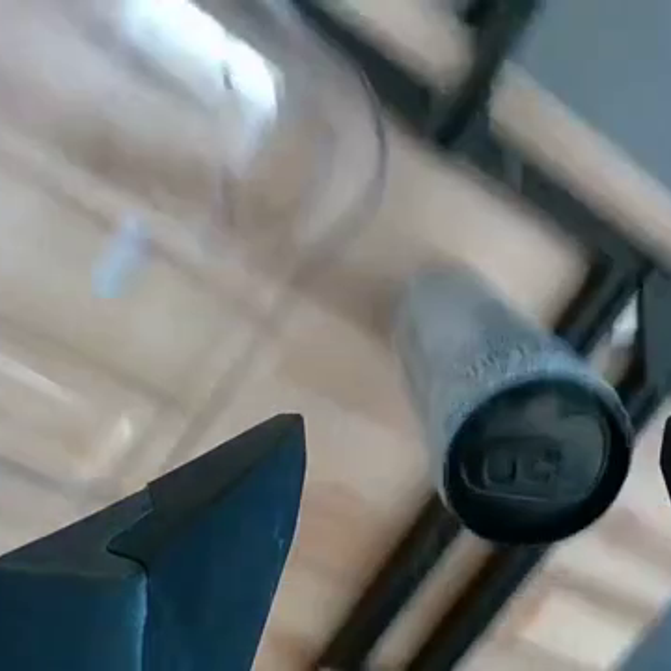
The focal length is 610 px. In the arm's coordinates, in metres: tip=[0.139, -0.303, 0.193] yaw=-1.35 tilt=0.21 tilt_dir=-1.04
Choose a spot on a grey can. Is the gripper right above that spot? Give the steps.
Grey can: at (511, 427)
Where the gripper would land: (370, 259)
Error right in the picture ≈ 0.021 m
Error up in the picture ≈ -0.020 m
Picture right, in the arm's axes = (cos(yaw), sin(yaw)) = (cos(-1.35), sin(-1.35)) = (0.219, -0.976)
Picture up, in the arm's axes = (-sin(yaw), cos(yaw)) = (0.976, 0.219)
Move = error right × picture right + error up × picture up = 0.021 × (0.219, -0.976) + (-0.020) × (0.976, 0.219) = (-0.015, -0.025) m
Goal = tip + move = (0.139, -0.303) + (-0.015, -0.025) = (0.124, -0.328) m
Distance to move = √((-0.015)² + (-0.025)²) = 0.029 m
Lined up (within 0.02 m)? 0.029 ≥ 0.02, so no
